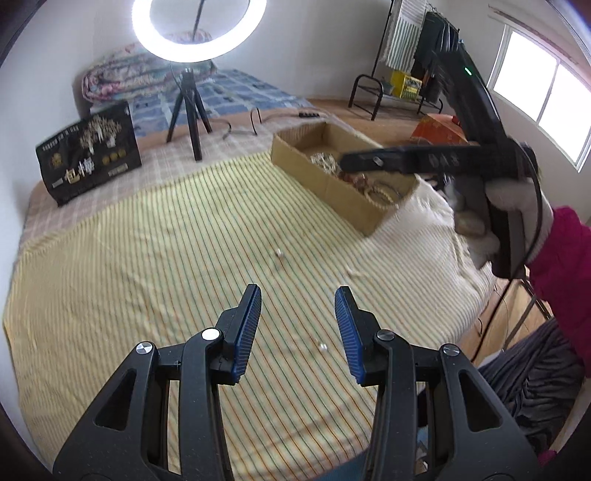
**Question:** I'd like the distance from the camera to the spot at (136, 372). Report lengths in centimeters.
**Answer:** about 5.1 centimeters

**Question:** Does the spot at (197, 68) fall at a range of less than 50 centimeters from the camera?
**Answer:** no

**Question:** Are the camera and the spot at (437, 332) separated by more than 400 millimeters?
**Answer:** no

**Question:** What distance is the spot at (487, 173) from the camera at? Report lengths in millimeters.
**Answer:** about 115 millimeters

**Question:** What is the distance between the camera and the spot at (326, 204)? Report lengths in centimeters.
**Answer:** about 38.5 centimeters

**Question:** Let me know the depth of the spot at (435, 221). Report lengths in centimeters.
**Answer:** about 40.8 centimeters

